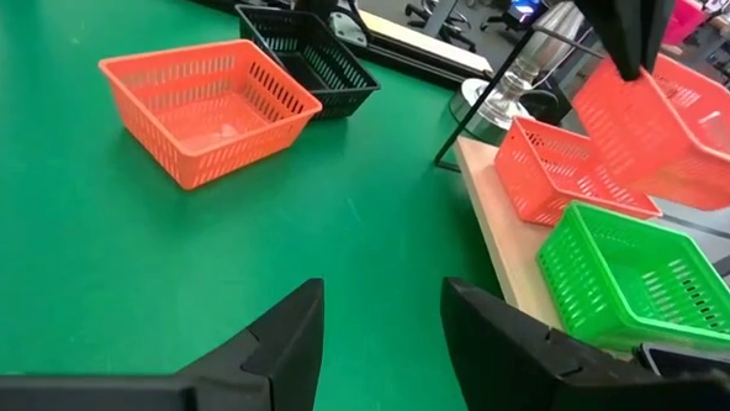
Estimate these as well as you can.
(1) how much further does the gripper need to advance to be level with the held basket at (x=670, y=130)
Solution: Roughly 0.167 meters
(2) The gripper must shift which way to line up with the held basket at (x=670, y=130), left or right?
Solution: Right
